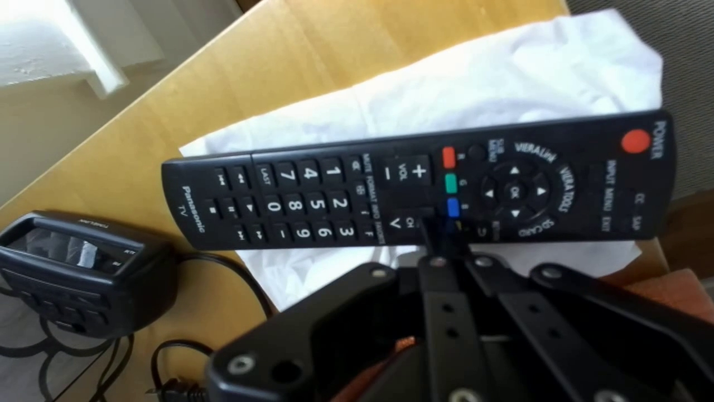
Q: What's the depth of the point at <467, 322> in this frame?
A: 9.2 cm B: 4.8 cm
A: A
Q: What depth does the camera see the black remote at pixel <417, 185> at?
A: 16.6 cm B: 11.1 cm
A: A
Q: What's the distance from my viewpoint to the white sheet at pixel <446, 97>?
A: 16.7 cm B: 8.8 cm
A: A
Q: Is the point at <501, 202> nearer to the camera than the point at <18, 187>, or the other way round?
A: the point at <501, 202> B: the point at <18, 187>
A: A
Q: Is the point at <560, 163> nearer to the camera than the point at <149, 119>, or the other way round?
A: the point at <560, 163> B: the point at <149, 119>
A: A
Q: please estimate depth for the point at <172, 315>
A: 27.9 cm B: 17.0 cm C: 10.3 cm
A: A
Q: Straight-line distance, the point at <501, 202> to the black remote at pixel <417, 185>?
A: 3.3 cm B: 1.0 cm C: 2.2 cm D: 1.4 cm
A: A
